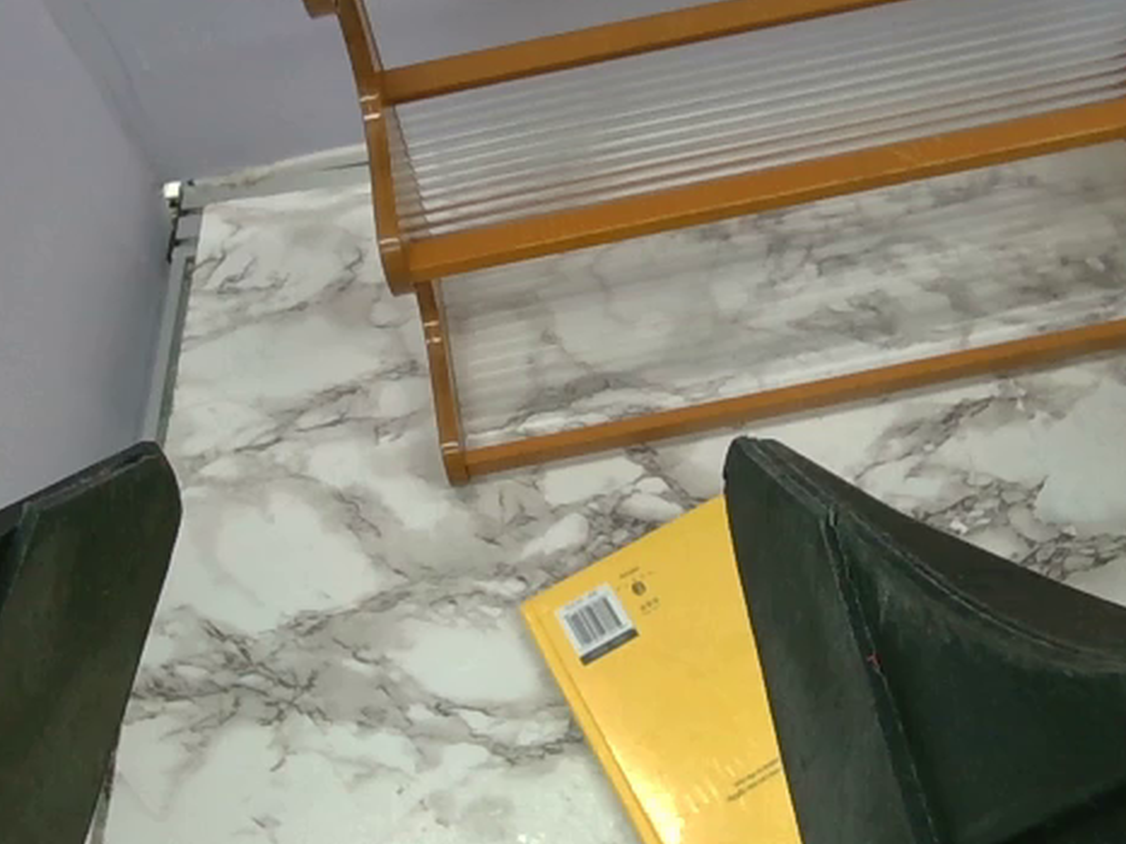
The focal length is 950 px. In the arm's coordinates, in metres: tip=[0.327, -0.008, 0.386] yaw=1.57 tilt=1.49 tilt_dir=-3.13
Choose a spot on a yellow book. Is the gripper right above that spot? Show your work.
Yellow book: at (644, 637)
Spot straight below the gripper: (580, 825)
Gap right in the picture ≈ 0.039 m
Gap up in the picture ≈ 0.083 m
Picture right, in the arm's axes = (cos(yaw), sin(yaw)) = (cos(1.57), sin(1.57)) = (0.001, 1.000)
Picture up, in the arm's axes = (-sin(yaw), cos(yaw)) = (-1.000, 0.001)
Move = gap right × picture right + gap up × picture up = 0.039 × (0.001, 1.000) + 0.083 × (-1.000, 0.001) = (-0.083, 0.039) m
Goal = tip + move = (0.327, -0.008) + (-0.083, 0.039) = (0.244, 0.031) m
Length of the move = √((-0.083)² + 0.039²) = 0.092 m
Lined up (within 0.02 m)? 0.092 ≥ 0.02, so no
